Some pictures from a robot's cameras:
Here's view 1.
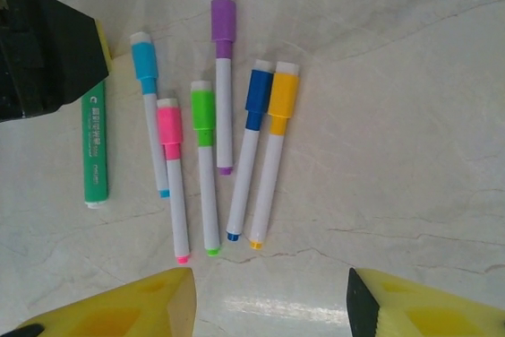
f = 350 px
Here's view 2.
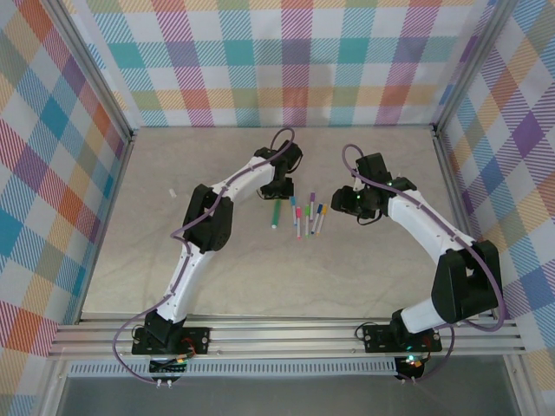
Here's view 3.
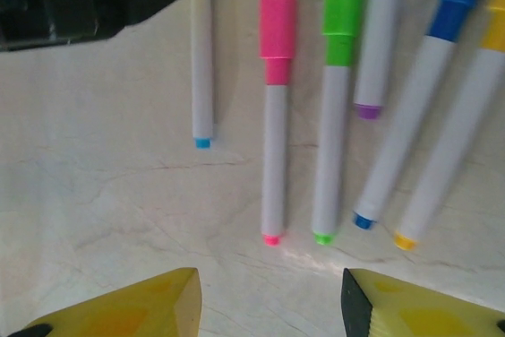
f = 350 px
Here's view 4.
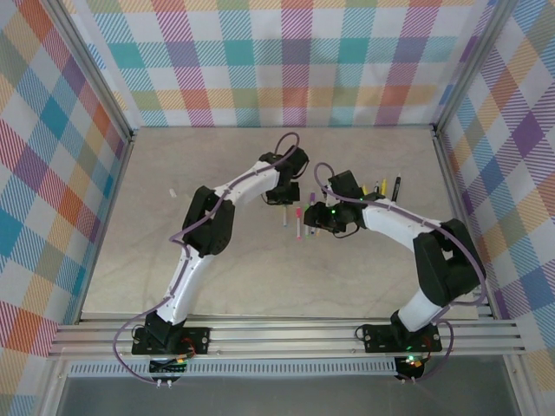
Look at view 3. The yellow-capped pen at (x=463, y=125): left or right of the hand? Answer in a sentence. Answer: That's right.
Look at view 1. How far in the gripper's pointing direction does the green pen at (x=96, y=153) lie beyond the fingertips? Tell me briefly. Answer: 169 millimeters more.
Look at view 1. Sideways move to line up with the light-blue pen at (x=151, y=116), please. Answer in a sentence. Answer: My estimate is 81 millimeters left.
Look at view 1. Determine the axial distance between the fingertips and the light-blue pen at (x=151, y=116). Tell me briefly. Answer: About 160 millimeters, forward only.
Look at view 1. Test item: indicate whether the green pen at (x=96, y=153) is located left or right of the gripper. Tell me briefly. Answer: Left, that's it.
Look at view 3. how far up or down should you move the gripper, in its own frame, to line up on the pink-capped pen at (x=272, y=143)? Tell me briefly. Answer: A correction of 8 millimeters up.
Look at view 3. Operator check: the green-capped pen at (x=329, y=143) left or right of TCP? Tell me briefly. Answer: Right for the green-capped pen at (x=329, y=143).
